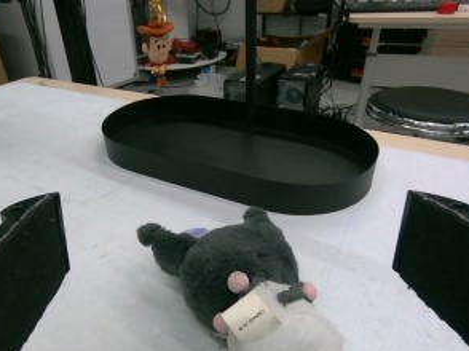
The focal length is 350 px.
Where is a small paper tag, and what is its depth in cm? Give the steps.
Pixel: (251, 318)
Edges: (233, 333), (267, 306)
Apparent size = √((267 − 233)² + (333 − 306)²) = 43 px
True size ≈ 1.7 cm
Distance from the camera = focal length × true size / apparent size = 350 × 1.7 / 43 = 13.8 cm
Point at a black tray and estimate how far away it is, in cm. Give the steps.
Pixel: (292, 168)
Edges: (104, 133), (372, 174)
Apparent size = √((372 − 104)² + (174 − 133)²) = 271 px
True size ≈ 28.7 cm
Distance from the camera = focal length × true size / apparent size = 350 × 28.7 / 271 = 37.1 cm
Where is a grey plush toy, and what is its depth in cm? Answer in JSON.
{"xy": [243, 251], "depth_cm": 17.5}
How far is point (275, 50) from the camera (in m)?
2.506
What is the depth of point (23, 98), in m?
0.614
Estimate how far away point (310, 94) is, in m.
1.715
